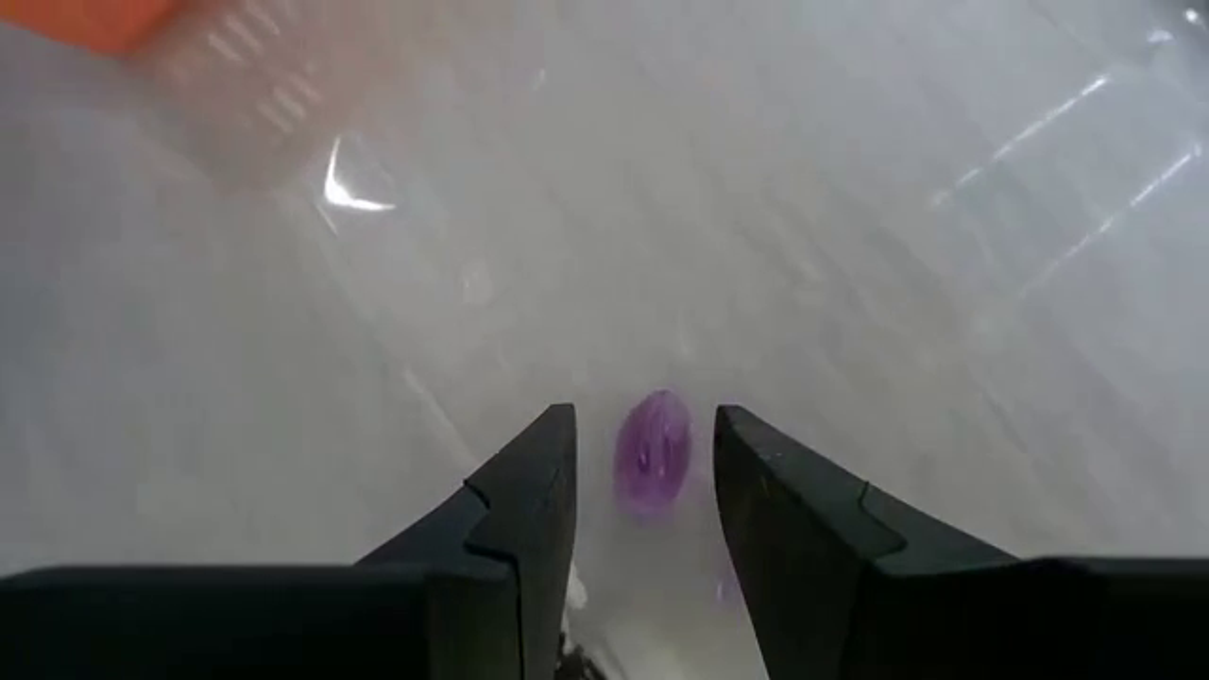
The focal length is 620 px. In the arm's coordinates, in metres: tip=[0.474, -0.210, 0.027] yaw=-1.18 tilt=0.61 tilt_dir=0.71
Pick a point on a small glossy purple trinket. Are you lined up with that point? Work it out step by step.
Small glossy purple trinket: pixel (654, 454)
Going straight down, the gripper lands at: (672, 447)
Error right in the image ≈ -0.004 m
Error up in the image ≈ -0.001 m
Image right, in the arm's axes = (cos(yaw), sin(yaw)) = (cos(-1.18), sin(-1.18)) = (0.381, -0.925)
Image up, in the arm's axes = (-sin(yaw), cos(yaw)) = (0.925, 0.381)
Move = error right * image right + error up * image up = -0.004 * (0.381, -0.925) + (-0.001) * (0.925, 0.381) = (-0.002, 0.003) m
New position = tip + move = (0.474, -0.210) + (-0.002, 0.003) = (0.472, -0.207) m
Length of the move = sqrt((-0.002)^2 + 0.003^2) = 0.004 m
Lined up (within 0.02 m)? 0.004 < 0.02, so yes
